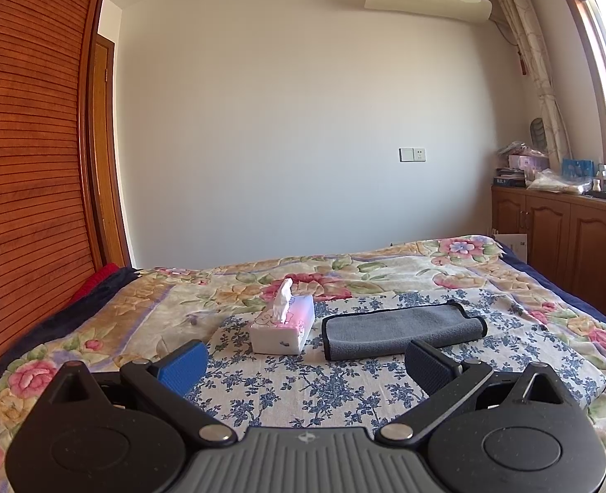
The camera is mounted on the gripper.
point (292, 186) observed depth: 6.1 feet
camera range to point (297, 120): 5.8 feet
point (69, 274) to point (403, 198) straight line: 5.8 feet
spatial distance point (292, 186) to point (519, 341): 5.2 feet
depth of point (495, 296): 2.0 feet
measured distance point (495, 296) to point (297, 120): 5.0 feet
